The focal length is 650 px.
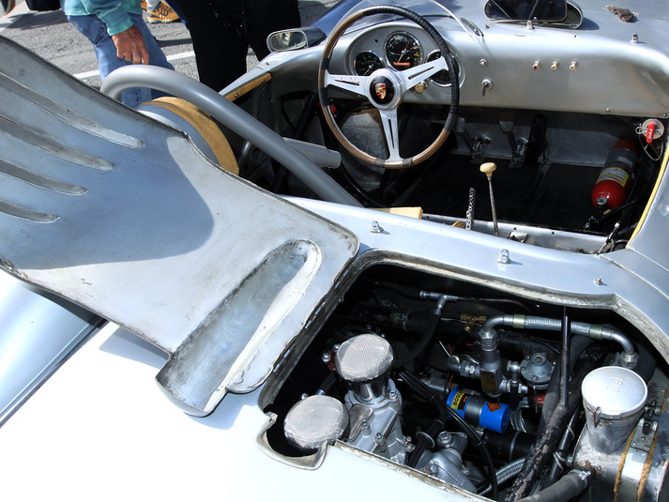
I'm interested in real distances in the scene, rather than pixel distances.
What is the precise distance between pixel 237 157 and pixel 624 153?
5.08ft

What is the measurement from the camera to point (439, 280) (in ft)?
5.97

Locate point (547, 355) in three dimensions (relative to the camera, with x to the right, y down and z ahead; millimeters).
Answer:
(540, 264, 1628)

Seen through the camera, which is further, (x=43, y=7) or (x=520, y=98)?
(x=43, y=7)

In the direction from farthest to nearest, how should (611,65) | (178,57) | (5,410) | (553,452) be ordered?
(178,57) → (611,65) → (5,410) → (553,452)

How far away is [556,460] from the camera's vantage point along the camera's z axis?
4.58ft

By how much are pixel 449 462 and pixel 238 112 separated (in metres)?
1.24

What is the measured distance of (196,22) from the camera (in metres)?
3.55

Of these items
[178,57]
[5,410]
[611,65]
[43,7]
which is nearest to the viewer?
[5,410]

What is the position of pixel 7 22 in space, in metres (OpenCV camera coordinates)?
(-3.87, -2.70, 7.93)

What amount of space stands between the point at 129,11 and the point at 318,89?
1.19m

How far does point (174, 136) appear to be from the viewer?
1.77 m

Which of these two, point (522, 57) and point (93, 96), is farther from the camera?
point (522, 57)

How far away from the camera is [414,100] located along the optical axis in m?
2.63

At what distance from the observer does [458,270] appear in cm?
145

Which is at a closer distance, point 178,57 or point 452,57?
point 452,57

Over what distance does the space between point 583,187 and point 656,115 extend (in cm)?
77

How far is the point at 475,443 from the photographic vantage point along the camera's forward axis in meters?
1.51

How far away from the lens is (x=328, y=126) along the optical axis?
9.40ft

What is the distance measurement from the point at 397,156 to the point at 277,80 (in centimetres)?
64

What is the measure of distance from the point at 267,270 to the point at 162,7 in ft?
19.9

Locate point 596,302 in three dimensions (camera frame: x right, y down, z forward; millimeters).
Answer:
(546, 108, 1336)

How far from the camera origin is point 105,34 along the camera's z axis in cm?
347
